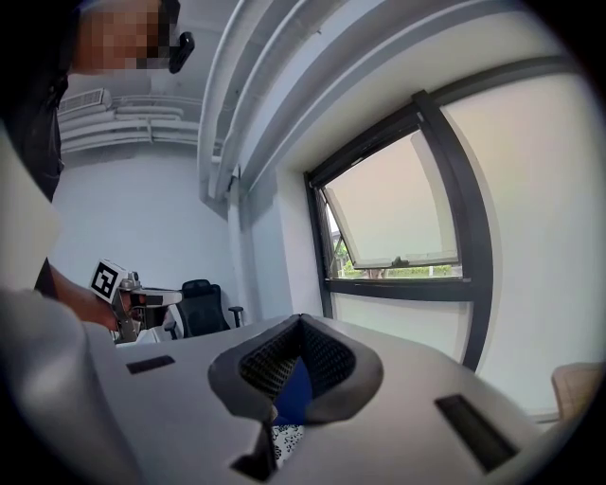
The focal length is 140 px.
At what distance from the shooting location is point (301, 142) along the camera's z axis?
2.295 feet

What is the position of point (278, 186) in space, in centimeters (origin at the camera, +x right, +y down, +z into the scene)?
(-16.2, -36.1, 87.4)

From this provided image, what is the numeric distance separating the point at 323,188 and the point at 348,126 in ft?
1.529

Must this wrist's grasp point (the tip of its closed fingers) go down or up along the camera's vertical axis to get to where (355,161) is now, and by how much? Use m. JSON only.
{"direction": "up", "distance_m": 0.520}

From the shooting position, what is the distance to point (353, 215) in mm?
953

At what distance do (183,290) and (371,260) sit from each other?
1.676 m

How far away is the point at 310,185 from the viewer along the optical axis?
3.238 ft

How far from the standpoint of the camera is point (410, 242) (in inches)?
27.94

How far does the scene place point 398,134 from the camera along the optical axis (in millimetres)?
513

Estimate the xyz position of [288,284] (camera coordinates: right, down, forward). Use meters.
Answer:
(-0.097, 0.258, 0.849)

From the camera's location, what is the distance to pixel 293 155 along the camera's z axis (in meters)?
0.808

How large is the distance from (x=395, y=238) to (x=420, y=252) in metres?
0.170

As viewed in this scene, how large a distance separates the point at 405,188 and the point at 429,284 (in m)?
0.491

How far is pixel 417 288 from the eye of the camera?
50.8cm

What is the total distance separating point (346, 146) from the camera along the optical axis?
729mm

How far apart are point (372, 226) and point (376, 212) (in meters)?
0.097

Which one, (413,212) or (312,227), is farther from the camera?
(312,227)

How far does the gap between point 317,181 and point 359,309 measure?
0.895 meters

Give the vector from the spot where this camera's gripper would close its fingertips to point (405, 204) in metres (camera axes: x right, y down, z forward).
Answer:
(0.557, -0.261, 0.561)

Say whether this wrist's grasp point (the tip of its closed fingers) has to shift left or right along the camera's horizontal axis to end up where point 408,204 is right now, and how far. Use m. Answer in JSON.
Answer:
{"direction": "right", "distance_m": 0.568}

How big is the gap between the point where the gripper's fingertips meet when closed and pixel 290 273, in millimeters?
765

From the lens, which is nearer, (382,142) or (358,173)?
(382,142)

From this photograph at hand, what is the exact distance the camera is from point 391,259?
2.709ft

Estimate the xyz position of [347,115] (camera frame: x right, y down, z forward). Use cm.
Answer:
(20.5, -59.6, 52.3)

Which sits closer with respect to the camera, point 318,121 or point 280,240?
point 318,121
